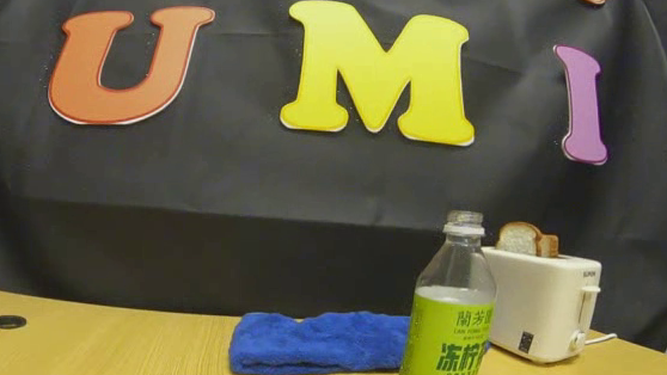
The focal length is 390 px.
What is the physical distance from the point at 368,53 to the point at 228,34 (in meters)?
0.25

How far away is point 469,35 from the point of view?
2.257 ft

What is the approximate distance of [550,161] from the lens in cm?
66.9

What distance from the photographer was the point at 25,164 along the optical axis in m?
0.50

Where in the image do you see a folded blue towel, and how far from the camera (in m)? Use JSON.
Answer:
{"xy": [320, 342], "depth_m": 0.413}

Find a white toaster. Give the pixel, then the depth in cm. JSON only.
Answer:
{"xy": [542, 305], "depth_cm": 41.8}

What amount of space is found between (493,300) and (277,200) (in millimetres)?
408

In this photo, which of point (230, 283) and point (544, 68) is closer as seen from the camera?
point (230, 283)

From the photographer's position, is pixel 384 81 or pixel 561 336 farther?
pixel 384 81

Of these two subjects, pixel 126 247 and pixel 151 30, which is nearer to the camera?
pixel 126 247

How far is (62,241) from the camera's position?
0.50 meters

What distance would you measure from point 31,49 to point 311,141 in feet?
1.99

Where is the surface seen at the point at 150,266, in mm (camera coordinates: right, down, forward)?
(-284, 135, 530)

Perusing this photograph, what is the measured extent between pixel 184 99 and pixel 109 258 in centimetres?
32.3

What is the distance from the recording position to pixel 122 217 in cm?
53.0

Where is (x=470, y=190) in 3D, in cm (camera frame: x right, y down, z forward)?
(23.9, 0.0, 63.7)

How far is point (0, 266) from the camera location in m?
0.47

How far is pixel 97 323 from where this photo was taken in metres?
0.42

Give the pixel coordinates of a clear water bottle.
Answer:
(444, 338)

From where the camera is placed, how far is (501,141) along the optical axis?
0.66 meters
